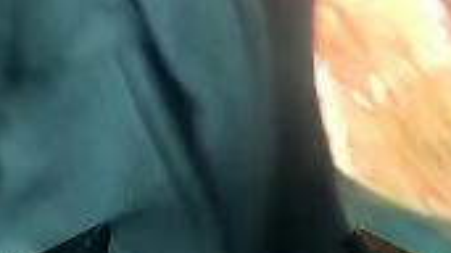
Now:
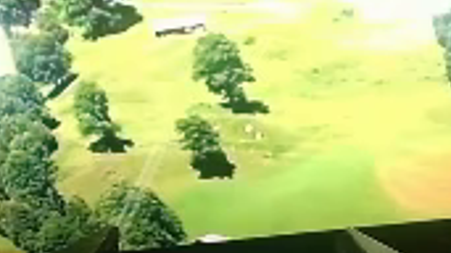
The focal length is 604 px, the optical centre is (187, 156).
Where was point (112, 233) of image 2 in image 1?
on the gripper
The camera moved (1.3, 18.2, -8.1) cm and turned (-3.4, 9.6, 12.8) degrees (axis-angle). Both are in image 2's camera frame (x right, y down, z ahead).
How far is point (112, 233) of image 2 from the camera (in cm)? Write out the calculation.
In image 1: it moves with the camera, so can't triangulate
Depth by eye: about 16.2 cm
